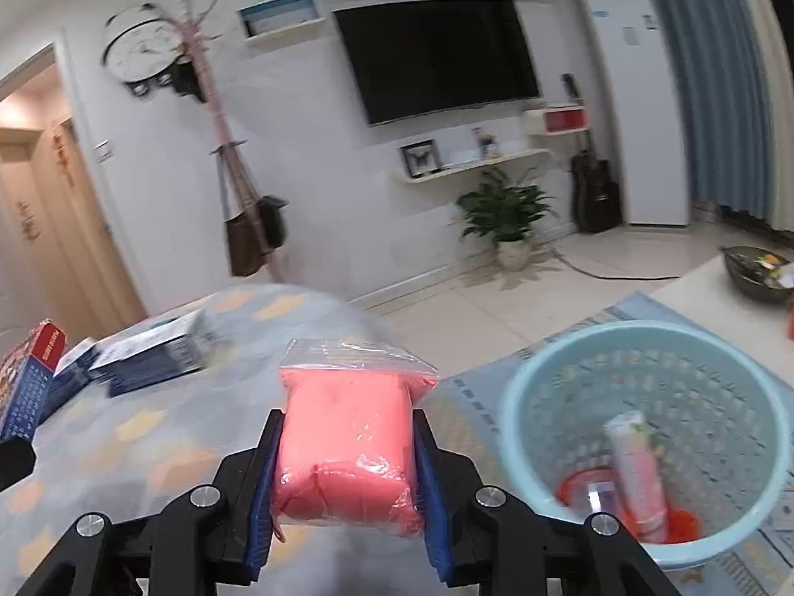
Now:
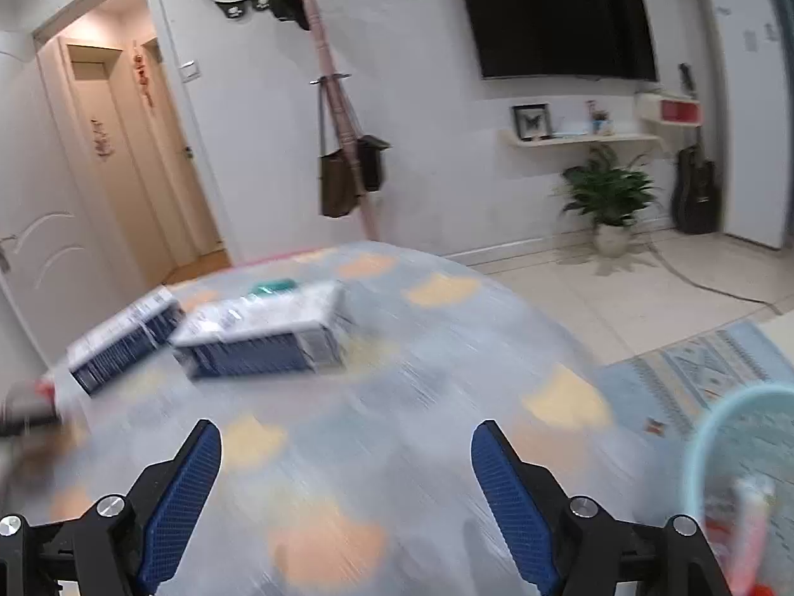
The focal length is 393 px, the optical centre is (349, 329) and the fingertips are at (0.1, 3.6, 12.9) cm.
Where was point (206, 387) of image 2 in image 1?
[118, 398]
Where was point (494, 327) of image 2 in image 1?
[308, 322]
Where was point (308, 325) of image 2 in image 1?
[175, 338]
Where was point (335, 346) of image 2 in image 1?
[197, 352]
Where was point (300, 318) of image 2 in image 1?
[172, 336]
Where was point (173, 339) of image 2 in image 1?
[90, 370]
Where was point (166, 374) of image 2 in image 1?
[91, 398]
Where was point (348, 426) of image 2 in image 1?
[203, 399]
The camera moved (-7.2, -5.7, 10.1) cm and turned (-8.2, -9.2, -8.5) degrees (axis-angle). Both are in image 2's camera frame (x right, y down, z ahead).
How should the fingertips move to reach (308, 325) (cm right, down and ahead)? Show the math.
In image 1: (175, 338)
Lens distortion: small
Without the rotation = (175, 338) rotated by (8.2, 9.2, 8.5) degrees = (249, 262)
Parallax in y = 262 - 325 = -63 px
Pixels from centre = 262 - 329 = -67 px
Depth = (focal length · move down - pixels from centre · move ahead) / parallax = (393 · (-5.7) - (-67) · 10.1) / (-63) = (-2240.1 - (-676.7)) / (-63) = -1563.4 / (-63) = 24.8 cm
Right of the camera = (x - centre x) · depth / focal length = (308 - 349) · 24.8 / 393 = -2.6 cm
Down from the camera = (y - centre y) · depth / focal length = (325 - 329) · 24.8 / 393 = -0.3 cm
Offset = (right, down, depth) - fingertips = (-2.6, -0.3, 24.8) - (0.1, 3.6, 12.9) = (-2.7, -3.9, 11.9) cm
Between the fingers? no
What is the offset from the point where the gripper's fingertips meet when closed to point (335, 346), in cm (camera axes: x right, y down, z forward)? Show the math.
In image 1: (197, 352)
Lens distortion: too large to triangulate
Depth ≈ 25.8 cm
Right of the camera = (x - centre x) · depth / focal length = (335 - 349) · 25.8 / 393 = -0.9 cm
Down from the camera = (y - centre y) · depth / focal length = (346 - 329) · 25.8 / 393 = 1.1 cm
Offset = (right, down, depth) - fingertips = (-0.9, 1.1, 25.8) - (0.1, 3.6, 12.9) = (-1.0, -2.5, 12.9) cm
Between the fingers? no
